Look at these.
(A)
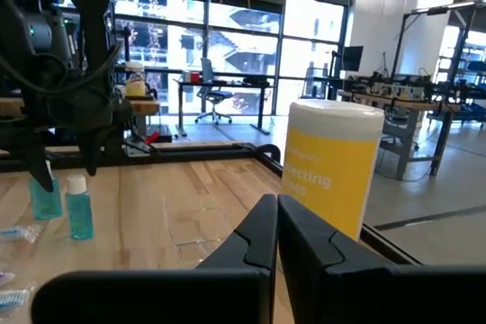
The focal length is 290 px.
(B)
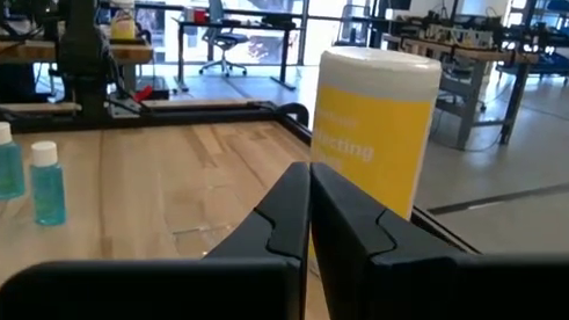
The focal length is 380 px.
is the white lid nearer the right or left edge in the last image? left
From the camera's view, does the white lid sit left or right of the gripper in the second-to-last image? right
